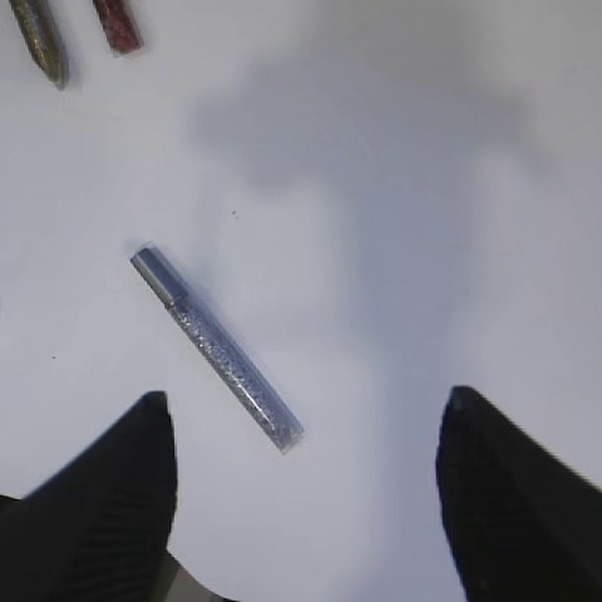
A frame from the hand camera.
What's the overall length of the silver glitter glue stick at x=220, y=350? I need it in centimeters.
12.9 cm
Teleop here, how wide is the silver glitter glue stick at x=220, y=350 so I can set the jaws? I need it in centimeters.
1.7 cm
